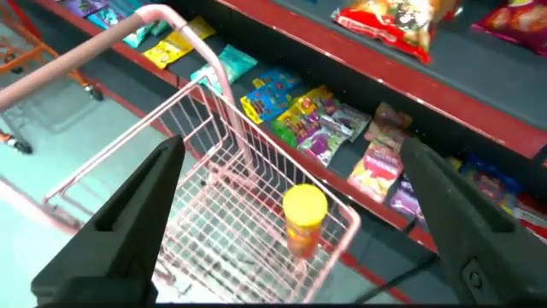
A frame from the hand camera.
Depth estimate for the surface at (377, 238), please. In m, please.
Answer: 1.119 m
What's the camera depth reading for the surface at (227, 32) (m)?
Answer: 1.040 m
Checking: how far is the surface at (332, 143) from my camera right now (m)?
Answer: 0.813 m
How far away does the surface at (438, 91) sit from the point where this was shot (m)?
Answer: 0.437 m
